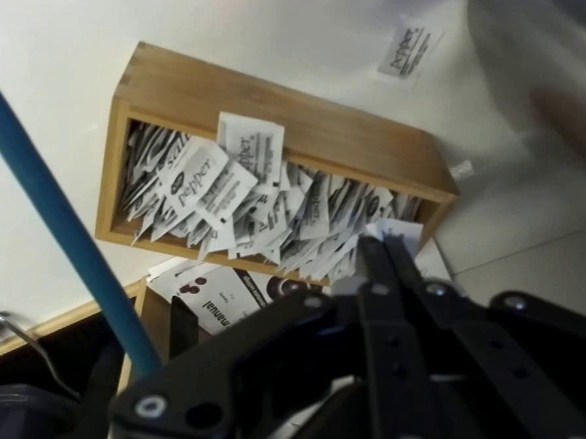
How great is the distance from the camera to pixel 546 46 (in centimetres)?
19.5

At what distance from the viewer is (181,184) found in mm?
227

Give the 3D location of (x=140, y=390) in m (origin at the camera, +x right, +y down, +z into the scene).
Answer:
(-0.029, 0.032, 0.090)

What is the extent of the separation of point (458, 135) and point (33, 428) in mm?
409

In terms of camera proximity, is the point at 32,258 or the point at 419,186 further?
the point at 32,258

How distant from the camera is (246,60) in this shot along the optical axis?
261mm

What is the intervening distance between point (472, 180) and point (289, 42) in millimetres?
163

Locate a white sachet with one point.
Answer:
(406, 231)

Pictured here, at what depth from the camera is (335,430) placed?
0.083 m

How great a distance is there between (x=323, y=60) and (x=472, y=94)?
0.093m

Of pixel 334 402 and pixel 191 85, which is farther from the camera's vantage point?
pixel 191 85

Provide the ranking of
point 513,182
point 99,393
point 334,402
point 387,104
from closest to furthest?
1. point 334,402
2. point 387,104
3. point 513,182
4. point 99,393

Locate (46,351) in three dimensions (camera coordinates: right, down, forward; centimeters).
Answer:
(-21.0, 11.3, 40.7)

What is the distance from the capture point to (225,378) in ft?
0.304

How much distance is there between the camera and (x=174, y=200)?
8.92 inches

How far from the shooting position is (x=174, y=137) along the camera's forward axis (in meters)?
0.239

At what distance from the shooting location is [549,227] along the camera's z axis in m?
0.371

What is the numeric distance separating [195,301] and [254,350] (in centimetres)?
28.7
